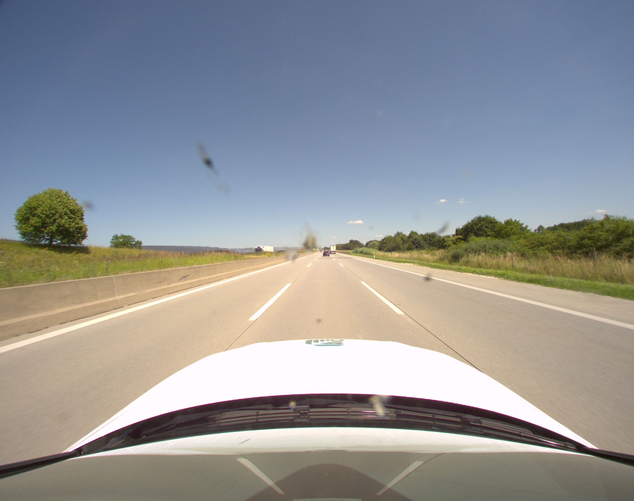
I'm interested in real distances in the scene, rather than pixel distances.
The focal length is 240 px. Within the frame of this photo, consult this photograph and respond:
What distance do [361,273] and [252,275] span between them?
23.6 ft

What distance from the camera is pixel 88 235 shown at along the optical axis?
33351mm

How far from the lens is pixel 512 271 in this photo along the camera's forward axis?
52.7 feet

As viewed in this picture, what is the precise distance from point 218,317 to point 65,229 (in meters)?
39.4

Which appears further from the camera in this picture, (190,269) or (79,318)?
(190,269)

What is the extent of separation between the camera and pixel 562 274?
41.8 ft

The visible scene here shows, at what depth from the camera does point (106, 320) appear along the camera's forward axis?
18.2ft

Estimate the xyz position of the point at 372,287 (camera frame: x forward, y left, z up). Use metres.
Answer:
(9.55, -2.04, -1.54)

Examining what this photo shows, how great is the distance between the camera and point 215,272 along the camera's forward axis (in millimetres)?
12962

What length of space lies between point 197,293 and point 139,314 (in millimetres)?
3019

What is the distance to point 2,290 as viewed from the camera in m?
4.47

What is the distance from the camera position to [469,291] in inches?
330

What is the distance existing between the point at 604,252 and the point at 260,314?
21168 millimetres

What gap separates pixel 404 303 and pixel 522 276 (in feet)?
33.2

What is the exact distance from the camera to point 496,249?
71.8 ft

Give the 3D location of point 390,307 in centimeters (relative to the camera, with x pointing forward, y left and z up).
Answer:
(635, -184, -154)

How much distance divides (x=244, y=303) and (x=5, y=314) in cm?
446

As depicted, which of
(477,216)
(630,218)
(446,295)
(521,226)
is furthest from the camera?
(477,216)

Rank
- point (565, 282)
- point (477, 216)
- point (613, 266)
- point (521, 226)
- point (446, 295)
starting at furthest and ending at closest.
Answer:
point (477, 216) > point (521, 226) > point (613, 266) > point (565, 282) > point (446, 295)

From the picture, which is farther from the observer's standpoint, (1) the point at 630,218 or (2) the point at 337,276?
(1) the point at 630,218

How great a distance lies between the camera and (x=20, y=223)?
29.9 metres

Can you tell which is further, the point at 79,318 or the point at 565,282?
the point at 565,282

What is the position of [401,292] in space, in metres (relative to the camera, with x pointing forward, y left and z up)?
(8.36, -2.84, -1.53)
